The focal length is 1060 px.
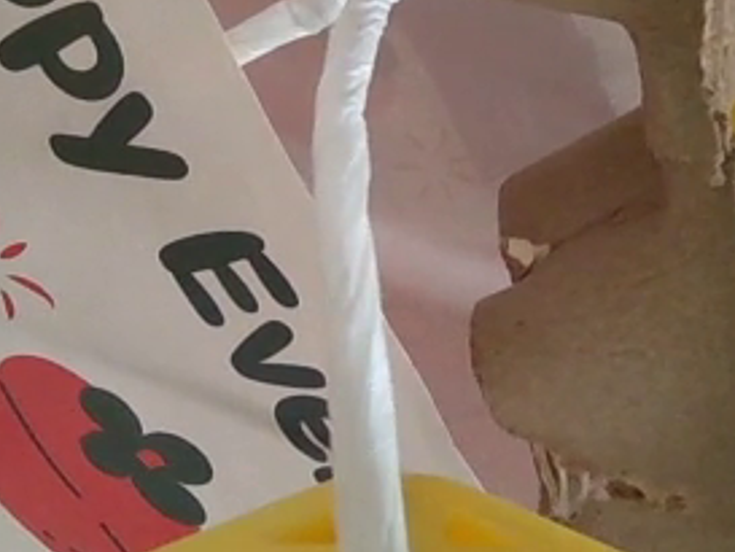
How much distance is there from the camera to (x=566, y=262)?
0.15 metres

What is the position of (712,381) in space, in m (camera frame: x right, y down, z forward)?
(0.044, 0.013, 0.134)

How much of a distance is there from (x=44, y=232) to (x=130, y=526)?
0.06m

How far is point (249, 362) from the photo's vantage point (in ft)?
0.49

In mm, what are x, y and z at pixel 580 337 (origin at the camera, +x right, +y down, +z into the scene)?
(29, 8, 144)

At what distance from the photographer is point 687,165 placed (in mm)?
123

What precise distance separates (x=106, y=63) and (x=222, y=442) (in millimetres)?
60

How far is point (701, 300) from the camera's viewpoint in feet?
0.43

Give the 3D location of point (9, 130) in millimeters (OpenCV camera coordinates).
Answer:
(-49, -20, 145)

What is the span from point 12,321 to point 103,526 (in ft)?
0.14

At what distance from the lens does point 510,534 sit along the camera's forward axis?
8.0 centimetres

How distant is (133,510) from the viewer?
17.8 centimetres

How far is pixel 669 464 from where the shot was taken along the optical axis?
144 millimetres

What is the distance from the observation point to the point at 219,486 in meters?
0.17

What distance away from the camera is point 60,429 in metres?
0.17

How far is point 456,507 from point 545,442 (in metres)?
0.07

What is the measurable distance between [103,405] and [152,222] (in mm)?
38
